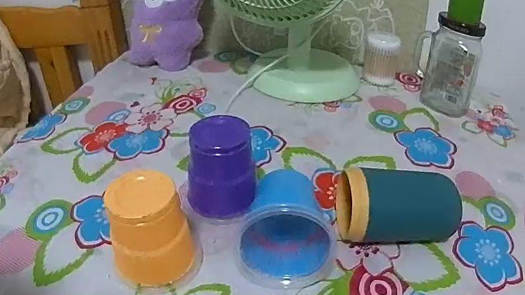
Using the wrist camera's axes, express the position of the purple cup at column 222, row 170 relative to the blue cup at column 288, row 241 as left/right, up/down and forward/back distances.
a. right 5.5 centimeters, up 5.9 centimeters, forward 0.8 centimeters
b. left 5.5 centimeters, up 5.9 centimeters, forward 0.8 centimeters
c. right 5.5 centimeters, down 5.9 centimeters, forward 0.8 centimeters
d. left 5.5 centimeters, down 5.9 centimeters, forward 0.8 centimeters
b
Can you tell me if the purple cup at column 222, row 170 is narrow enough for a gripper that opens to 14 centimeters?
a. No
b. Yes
b
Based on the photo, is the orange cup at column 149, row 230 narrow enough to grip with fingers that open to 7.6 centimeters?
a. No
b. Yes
b
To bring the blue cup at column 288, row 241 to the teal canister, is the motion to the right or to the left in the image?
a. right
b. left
a
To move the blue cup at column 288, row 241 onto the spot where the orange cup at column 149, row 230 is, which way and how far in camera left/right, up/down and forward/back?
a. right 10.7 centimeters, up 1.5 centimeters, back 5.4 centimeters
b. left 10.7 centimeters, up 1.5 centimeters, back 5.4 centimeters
b
